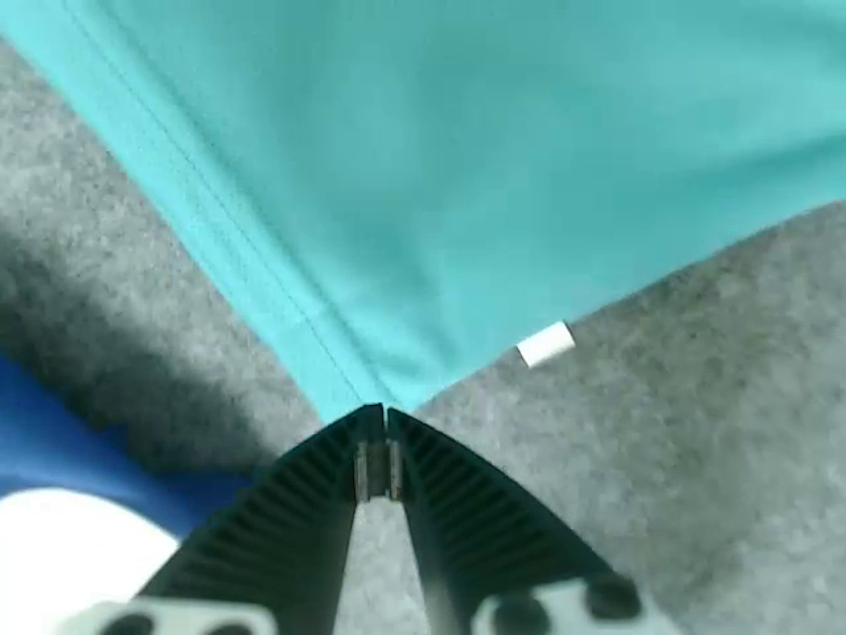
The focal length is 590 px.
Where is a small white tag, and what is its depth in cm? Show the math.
Pixel: (545, 344)
Opposite edges: (521, 357), (572, 332)
Size in pixels = sqrt((572 - 521)^2 + (357 - 332)^2) = 57 px
Physical size ≈ 1.6 cm
Distance from the camera = focal length * physical size / size in pixels = 590 * 1.6 / 57 = 16.6 cm
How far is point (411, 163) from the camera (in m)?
0.144
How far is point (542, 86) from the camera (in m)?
0.139
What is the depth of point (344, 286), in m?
0.157
